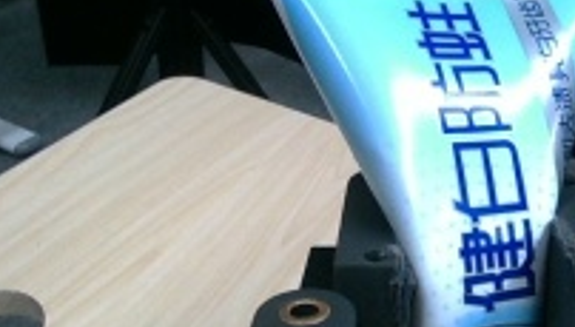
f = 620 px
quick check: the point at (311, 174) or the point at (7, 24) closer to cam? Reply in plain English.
Going with the point at (311, 174).
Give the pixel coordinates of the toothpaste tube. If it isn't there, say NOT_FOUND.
(465, 160)
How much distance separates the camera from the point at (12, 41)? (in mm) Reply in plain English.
The depth is 1952 mm.
